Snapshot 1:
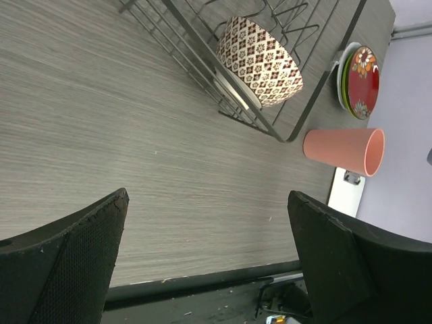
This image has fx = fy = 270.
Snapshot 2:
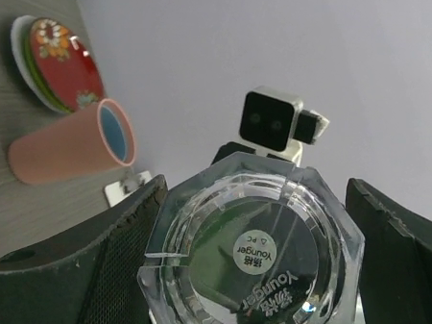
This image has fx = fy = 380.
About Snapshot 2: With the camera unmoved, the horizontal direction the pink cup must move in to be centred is right.
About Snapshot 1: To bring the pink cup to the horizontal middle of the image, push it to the left.
